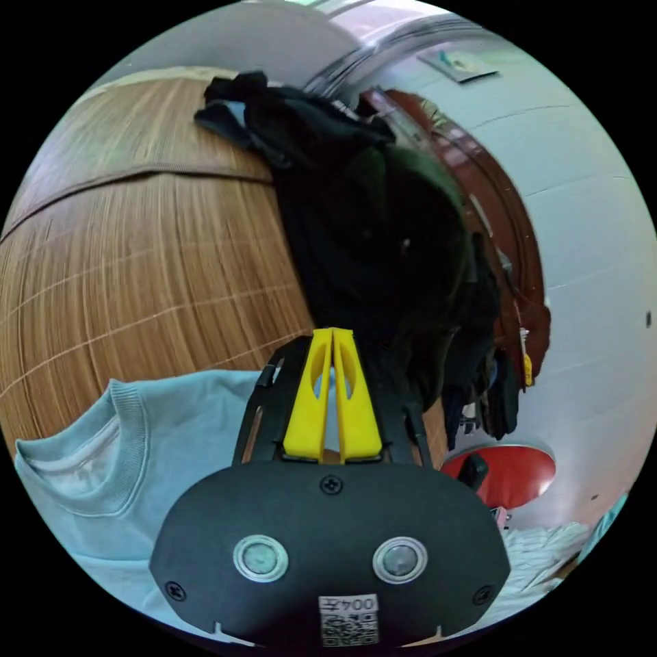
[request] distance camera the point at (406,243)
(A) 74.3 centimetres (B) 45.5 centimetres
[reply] B
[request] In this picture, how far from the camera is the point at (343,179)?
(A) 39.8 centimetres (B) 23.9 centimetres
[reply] A
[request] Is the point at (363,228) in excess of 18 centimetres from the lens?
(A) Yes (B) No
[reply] A
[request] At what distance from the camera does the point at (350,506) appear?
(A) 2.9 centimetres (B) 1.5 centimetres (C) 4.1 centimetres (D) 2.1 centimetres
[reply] C
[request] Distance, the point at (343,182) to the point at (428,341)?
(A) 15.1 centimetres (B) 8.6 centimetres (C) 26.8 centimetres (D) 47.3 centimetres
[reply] D
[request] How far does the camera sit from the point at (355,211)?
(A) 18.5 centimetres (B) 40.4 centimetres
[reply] B
